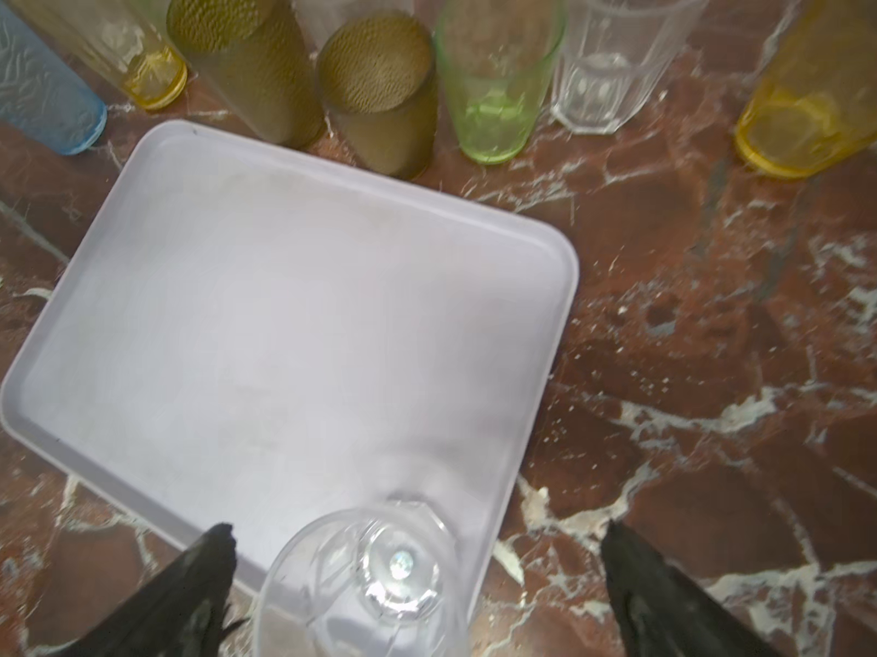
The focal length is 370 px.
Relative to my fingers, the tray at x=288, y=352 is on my left.
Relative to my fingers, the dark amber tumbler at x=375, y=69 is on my left.
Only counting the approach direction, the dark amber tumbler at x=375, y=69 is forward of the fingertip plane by 23.5 cm.
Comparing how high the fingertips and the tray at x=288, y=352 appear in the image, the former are lower.
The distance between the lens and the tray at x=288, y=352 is 27.0 cm.
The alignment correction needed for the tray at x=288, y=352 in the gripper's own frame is 9.5 cm to the left and 4.5 cm down.
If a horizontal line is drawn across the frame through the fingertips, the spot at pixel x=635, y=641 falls below it.
